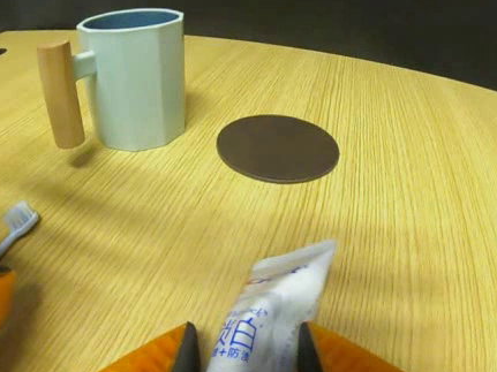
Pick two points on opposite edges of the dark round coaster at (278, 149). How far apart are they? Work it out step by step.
Actual span ≈ 8.9 cm
Opposite edges: (216, 144), (339, 154)
Span in the image = √((339 − 216)² + (154 − 144)²) = 123 px
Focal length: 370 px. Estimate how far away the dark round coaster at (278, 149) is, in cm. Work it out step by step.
Depth = focal length × actual span / span in the image = 370 × 8.9 / 123 = 26.8 cm
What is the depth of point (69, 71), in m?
0.187
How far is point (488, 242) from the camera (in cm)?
19.1
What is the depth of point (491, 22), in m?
0.344
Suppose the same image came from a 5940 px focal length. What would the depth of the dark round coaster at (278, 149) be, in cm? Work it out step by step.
Depth = focal length × actual span / span in the image = 5940 × 8.9 / 123 = 429.8 cm
